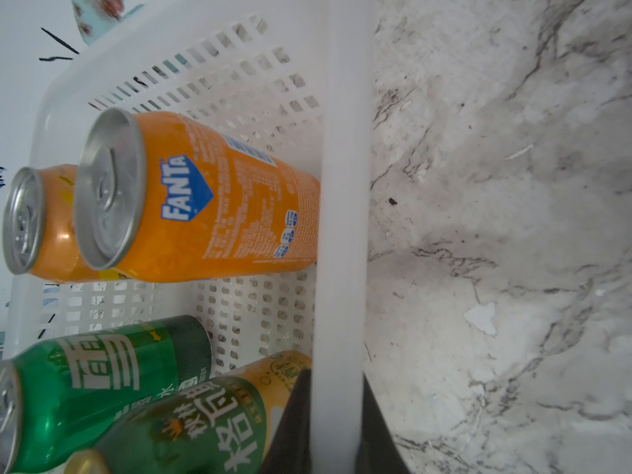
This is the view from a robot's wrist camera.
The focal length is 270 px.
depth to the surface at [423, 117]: 0.16 m
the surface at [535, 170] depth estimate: 0.13 m
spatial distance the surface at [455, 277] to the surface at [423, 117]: 0.09 m
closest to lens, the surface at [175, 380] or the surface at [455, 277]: the surface at [455, 277]
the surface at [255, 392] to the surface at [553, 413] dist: 0.14 m
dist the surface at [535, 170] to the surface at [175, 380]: 0.25 m
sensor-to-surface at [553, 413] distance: 0.12 m
